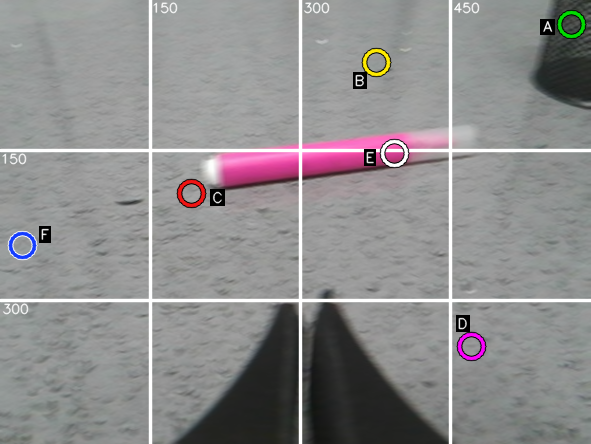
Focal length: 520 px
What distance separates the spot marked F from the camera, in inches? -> 8.4 in.
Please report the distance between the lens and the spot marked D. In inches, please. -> 6.6 in.
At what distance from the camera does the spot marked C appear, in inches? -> 9.4 in.
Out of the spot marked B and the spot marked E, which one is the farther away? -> The spot marked B.
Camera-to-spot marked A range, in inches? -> 11.1 in.
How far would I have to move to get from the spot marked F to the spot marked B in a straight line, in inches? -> 10.0 in.
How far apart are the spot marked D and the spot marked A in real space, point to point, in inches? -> 8.3 in.
